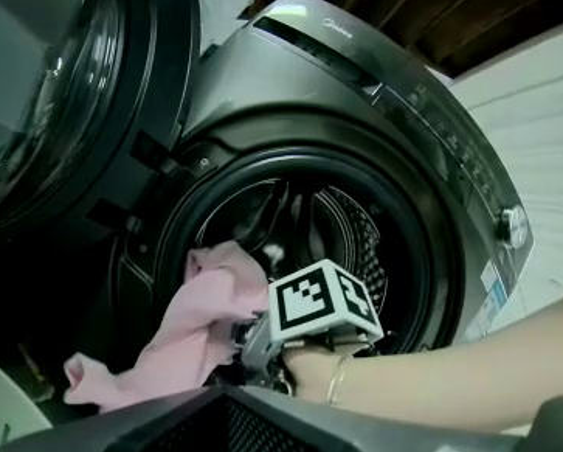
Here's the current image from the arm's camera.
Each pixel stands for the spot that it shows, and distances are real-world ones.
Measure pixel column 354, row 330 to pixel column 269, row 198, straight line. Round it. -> approx 56 centimeters
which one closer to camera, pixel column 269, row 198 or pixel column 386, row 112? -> The nearer one is pixel column 386, row 112.
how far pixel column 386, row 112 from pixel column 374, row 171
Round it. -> Just about 8 centimeters.
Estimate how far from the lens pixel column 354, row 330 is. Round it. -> Looks like 19 centimeters.
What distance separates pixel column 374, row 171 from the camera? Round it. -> It's 30 centimeters away.
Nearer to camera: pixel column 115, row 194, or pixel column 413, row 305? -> That's pixel column 115, row 194.
